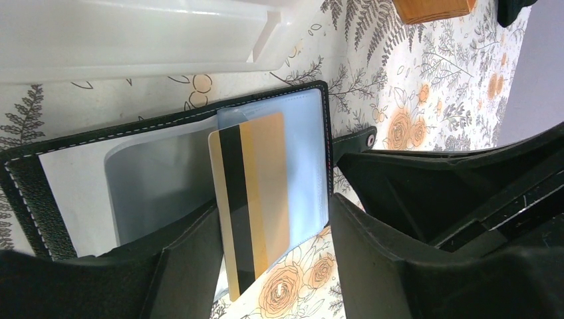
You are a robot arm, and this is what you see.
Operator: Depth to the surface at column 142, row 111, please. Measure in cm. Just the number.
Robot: 11.7
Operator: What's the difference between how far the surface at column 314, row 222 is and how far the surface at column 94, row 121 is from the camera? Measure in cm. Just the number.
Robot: 8.5
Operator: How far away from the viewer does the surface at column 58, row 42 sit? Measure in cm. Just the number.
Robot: 6.8
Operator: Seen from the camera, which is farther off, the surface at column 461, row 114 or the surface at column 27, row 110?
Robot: surface at column 461, row 114
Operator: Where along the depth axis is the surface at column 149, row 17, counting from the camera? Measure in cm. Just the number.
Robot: 7.5
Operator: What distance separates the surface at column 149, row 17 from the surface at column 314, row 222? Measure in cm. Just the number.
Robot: 15.2
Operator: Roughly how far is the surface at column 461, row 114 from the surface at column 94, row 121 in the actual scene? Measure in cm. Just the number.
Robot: 39.6
